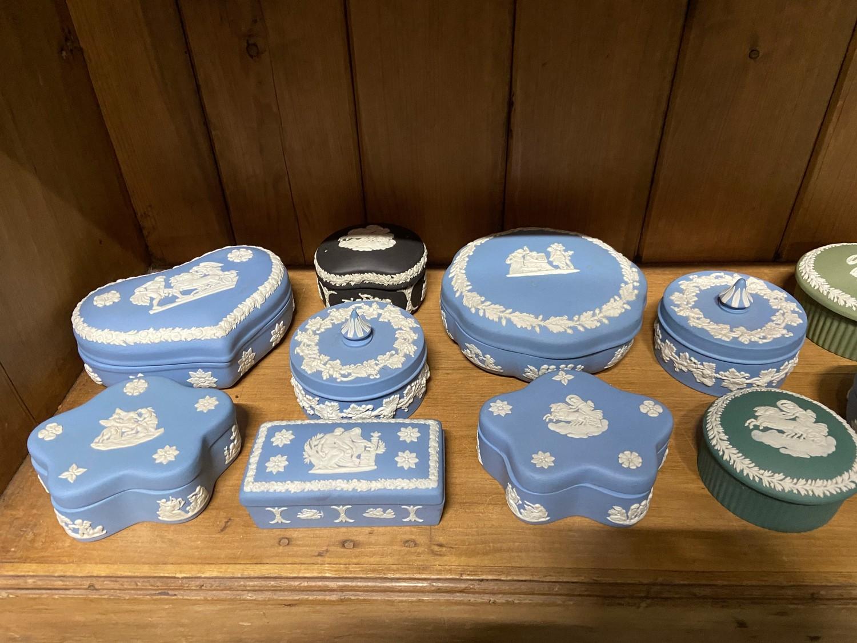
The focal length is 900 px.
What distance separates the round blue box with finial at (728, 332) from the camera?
I'd estimate 52.0 cm.
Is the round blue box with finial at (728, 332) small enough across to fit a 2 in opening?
No
